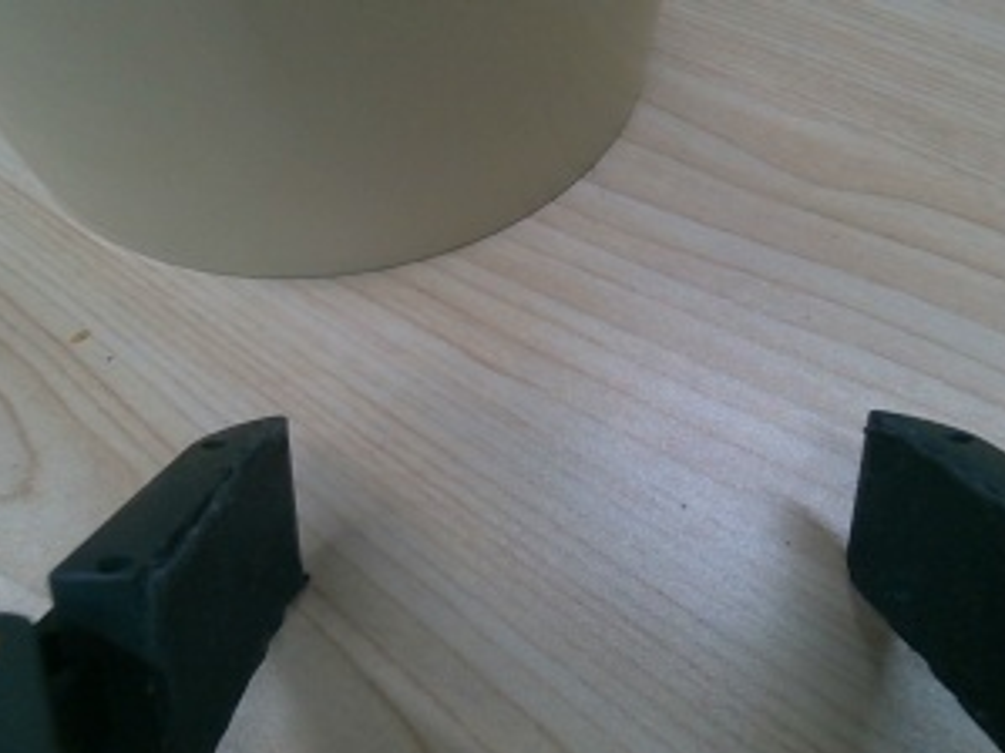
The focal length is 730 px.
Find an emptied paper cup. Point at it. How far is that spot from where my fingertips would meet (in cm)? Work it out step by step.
Where the fingertips would meet: at (567, 445), depth ≈ 11.2 cm
Emptied paper cup: at (277, 139), depth ≈ 10.1 cm
Ahead = object depth - fingertip depth = 10.1 - 11.2 = -1.1 cm
Right of the fingertips ≈ -4.1 cm
Down from the fingertips ≈ -4.3 cm
Distance = √(ahead² + right² + down²) = √((-1.1)² + (-4.1)² + (-4.3)²) = 6.0 cm
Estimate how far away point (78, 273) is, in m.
0.128
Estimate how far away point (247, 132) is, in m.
0.100
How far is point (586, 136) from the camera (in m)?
0.131
